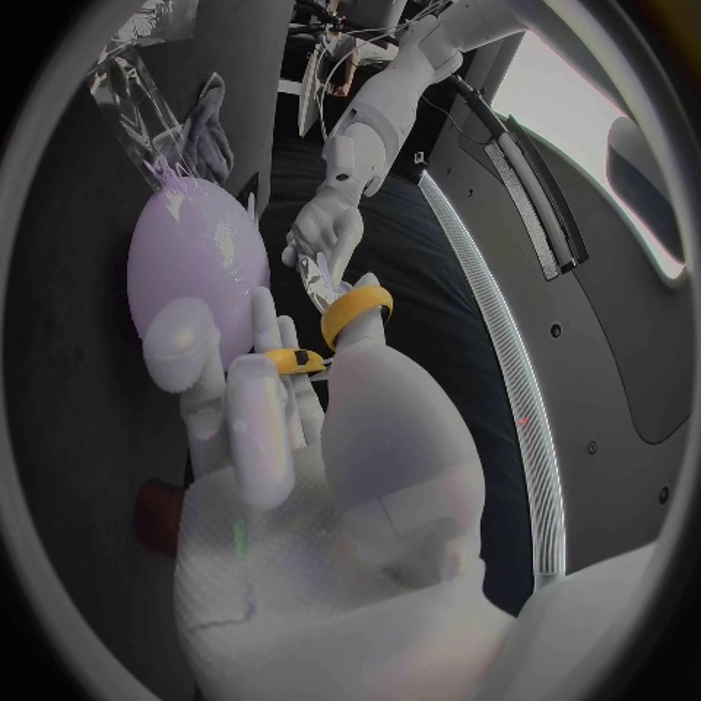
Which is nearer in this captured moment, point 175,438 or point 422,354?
point 175,438

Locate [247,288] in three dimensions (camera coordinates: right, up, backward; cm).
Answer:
(-8.9, 4.5, -16.3)

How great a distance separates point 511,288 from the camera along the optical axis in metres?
1.132

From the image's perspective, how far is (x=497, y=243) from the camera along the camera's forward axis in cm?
124.7

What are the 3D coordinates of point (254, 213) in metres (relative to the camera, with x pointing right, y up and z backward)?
(-0.288, 0.347, -0.534)

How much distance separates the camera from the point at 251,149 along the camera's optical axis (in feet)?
1.229

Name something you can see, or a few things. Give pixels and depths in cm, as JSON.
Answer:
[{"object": "balloon", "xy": [197, 256], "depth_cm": 11.8}]

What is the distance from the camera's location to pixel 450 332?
1.176m

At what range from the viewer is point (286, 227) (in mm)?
1112

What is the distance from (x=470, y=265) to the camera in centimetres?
150.2

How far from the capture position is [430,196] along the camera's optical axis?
208.6 cm

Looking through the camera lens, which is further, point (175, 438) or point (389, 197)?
point (389, 197)

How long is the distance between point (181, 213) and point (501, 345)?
1691 millimetres

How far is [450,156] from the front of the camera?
5.677ft

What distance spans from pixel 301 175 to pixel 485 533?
2.418 metres

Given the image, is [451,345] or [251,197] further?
[451,345]

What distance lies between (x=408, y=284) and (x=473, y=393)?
2.276 ft

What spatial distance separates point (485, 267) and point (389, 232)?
33.67 inches
